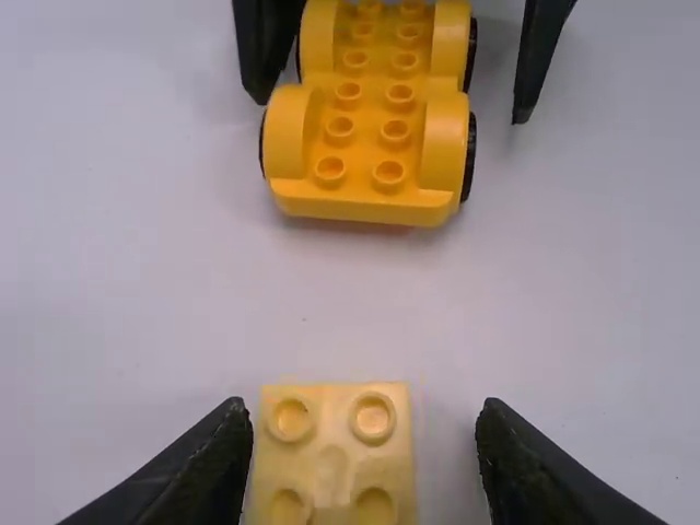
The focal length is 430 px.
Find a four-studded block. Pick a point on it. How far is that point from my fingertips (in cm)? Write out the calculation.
Where the fingertips would meet: pixel (361, 421), depth ~ 9.5 cm
Four-studded block: pixel (331, 455), depth ~ 8.5 cm
Ahead = object depth - fingertip depth = 8.5 - 9.5 = -1.0 cm
Right of the fingertips ~ -0.6 cm
Down from the fingertips ~ 0.3 cm
Straight-line distance = sqrt(ahead**2 + right**2 + down**2) = sqrt((-1.0)**2 + (-0.6)**2 + 0.3**2) = 1.2 cm
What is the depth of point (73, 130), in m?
0.166
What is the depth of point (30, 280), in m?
0.132
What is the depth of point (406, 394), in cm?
9.1
